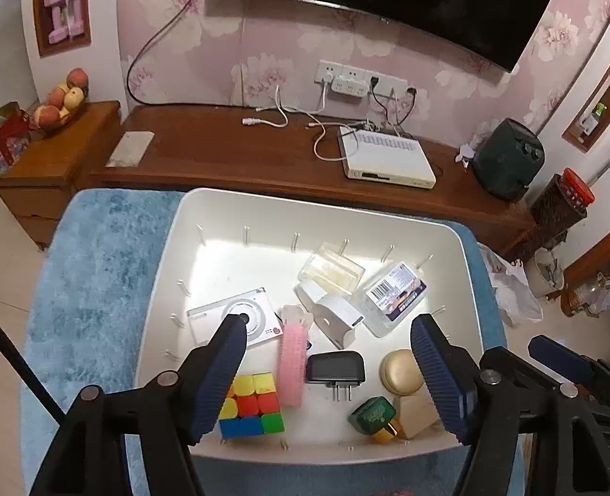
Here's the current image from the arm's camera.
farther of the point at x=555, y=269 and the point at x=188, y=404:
the point at x=555, y=269
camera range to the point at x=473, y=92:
88.7 centimetres
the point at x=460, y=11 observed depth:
57.9 centimetres
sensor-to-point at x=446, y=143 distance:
111.8 centimetres
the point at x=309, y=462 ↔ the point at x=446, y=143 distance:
128.7 centimetres
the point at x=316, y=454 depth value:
20.3 centimetres
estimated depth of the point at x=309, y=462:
17.4 centimetres
